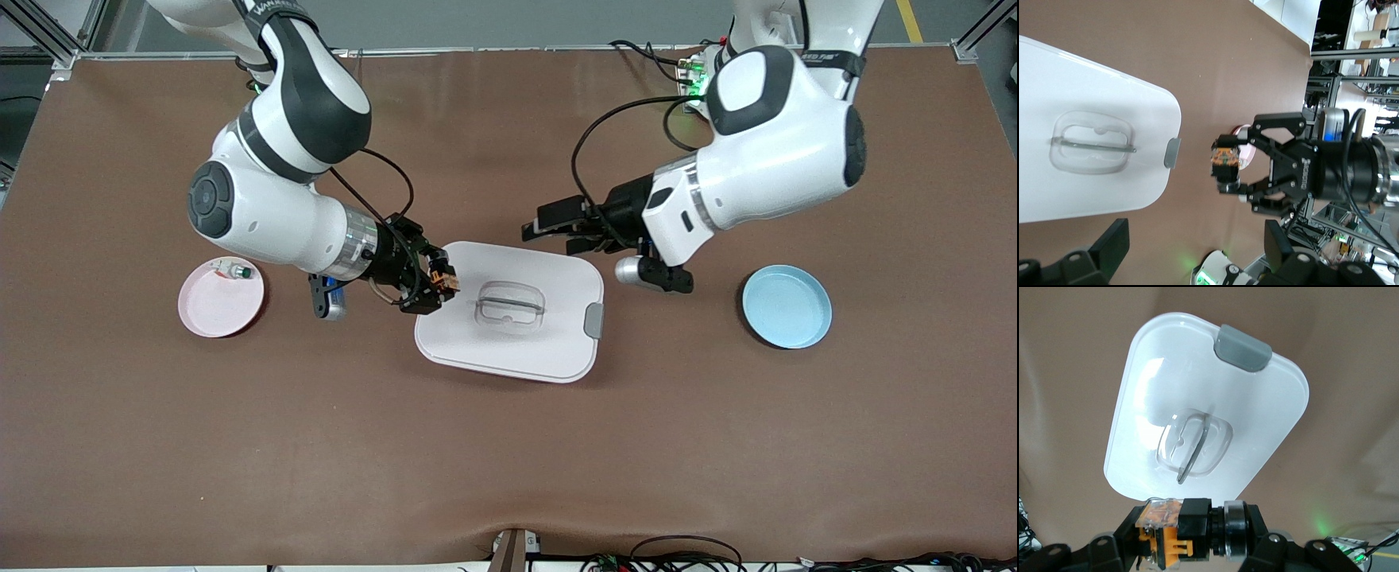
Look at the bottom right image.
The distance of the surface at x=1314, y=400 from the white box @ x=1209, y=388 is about 0.287m.
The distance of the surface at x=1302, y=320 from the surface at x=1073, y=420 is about 0.495m.
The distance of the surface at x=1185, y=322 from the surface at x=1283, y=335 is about 0.223m.
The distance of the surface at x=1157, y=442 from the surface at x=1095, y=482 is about 0.384m.
